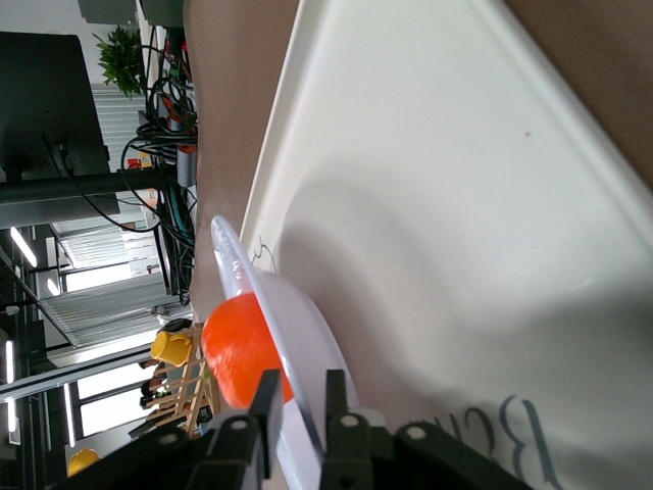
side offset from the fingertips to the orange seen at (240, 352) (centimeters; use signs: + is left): 3.6
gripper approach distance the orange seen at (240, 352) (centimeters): 4.7
